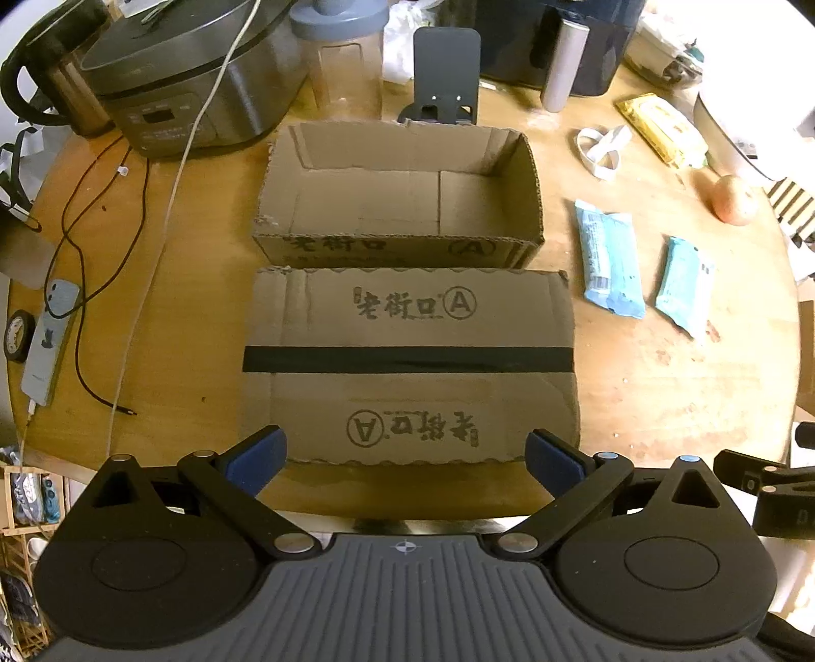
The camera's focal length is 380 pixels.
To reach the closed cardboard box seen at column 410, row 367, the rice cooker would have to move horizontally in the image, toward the right.
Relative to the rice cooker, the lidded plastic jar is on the right in the image.
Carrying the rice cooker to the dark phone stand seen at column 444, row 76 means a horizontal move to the right in the frame.
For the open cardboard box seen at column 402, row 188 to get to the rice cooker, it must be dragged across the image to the left.
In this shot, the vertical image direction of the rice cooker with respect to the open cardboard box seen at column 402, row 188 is up.
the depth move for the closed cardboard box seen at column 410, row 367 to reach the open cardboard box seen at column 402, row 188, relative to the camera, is farther
